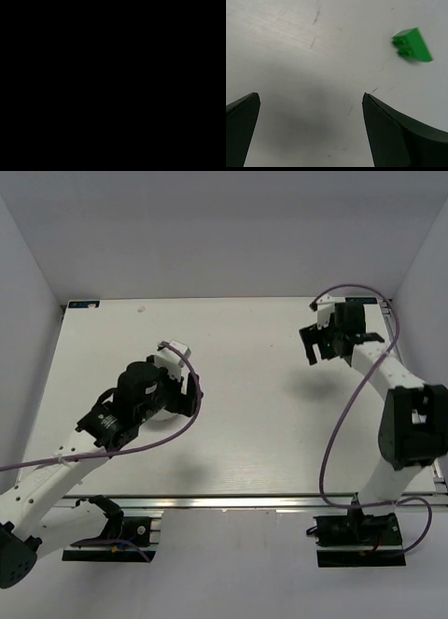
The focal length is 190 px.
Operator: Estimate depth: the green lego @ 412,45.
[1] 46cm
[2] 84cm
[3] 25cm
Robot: 3
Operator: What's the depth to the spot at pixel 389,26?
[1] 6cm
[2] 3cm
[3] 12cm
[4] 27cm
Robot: 4
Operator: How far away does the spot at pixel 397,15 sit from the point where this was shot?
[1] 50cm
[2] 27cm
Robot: 2
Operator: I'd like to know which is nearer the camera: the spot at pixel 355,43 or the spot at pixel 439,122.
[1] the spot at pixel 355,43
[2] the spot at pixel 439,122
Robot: 1
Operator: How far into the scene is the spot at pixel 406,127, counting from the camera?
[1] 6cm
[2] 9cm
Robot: 2
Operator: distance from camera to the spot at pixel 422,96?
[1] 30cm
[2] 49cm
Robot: 1
